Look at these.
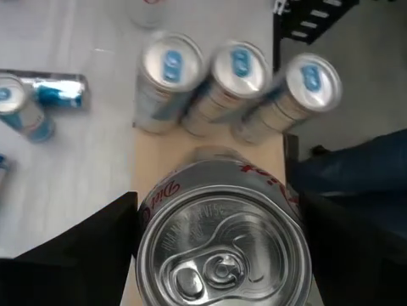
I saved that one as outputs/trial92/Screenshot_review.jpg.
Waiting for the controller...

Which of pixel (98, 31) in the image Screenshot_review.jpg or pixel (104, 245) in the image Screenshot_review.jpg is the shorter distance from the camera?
pixel (104, 245) in the image Screenshot_review.jpg
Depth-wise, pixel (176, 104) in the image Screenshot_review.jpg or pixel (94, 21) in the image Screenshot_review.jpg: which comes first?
pixel (176, 104) in the image Screenshot_review.jpg
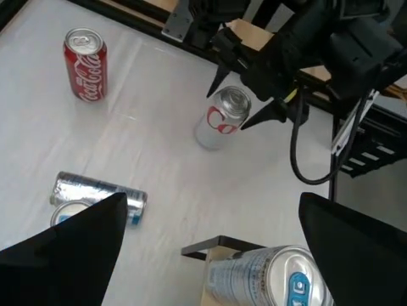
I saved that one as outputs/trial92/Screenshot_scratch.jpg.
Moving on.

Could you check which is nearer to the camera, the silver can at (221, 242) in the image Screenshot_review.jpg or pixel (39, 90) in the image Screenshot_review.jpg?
silver can at (221, 242) in the image Screenshot_review.jpg
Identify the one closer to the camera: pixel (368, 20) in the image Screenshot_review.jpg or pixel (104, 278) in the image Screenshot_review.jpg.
pixel (104, 278) in the image Screenshot_review.jpg
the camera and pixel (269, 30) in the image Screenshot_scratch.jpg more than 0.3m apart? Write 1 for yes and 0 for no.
1
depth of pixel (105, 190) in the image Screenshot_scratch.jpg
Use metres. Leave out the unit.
0.391
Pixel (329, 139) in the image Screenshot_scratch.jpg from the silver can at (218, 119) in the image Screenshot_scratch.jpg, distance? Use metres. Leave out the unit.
0.322
